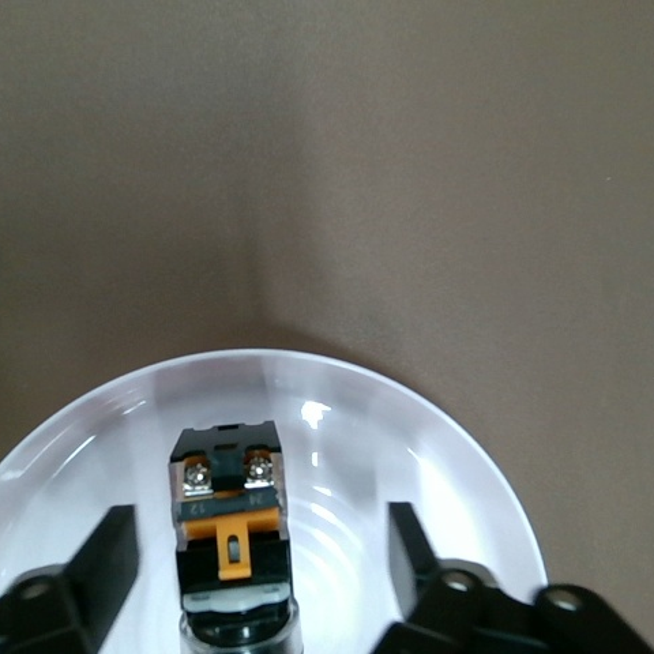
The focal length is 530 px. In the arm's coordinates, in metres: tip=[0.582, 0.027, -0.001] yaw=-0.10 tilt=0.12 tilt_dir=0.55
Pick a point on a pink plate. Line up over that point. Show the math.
Pink plate: pixel (431, 448)
Spot straight below the gripper: (261, 521)
Offset right in the image ≈ 0.053 m
Offset up in the image ≈ 0.021 m
Image right, in the arm's axes = (cos(yaw), sin(yaw)) = (cos(-0.10), sin(-0.10)) = (0.995, -0.100)
Image up, in the arm's axes = (-sin(yaw), cos(yaw)) = (0.100, 0.995)
Move = offset right · image right + offset up · image up = 0.053 · (0.995, -0.100) + 0.021 · (0.100, 0.995) = (0.055, 0.016) m
New position = tip + move = (0.582, 0.027) + (0.055, 0.016) = (0.637, 0.043) m
Distance to move = √(0.055² + 0.016²) = 0.057 m
Lined up before moving (within 0.02 m)? 0.057 ≥ 0.02, so no
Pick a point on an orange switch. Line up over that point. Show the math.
Orange switch: pixel (233, 525)
Spot straight below the gripper: (261, 521)
Offset right in the image ≈ -0.008 m
Offset up in the image ≈ 0.011 m
Image right, in the arm's axes = (cos(yaw), sin(yaw)) = (cos(-0.10), sin(-0.10)) = (0.995, -0.100)
Image up, in the arm's axes = (-sin(yaw), cos(yaw)) = (0.100, 0.995)
Move = offset right · image right + offset up · image up = -0.008 · (0.995, -0.100) + 0.011 · (0.100, 0.995) = (-0.007, 0.012) m
New position = tip + move = (0.582, 0.027) + (-0.007, 0.012) = (0.575, 0.039) m
Distance to move = √((-0.007)² + 0.012²) = 0.014 m
Lined up before moving (within 0.02 m)? 0.014 < 0.02, so yes
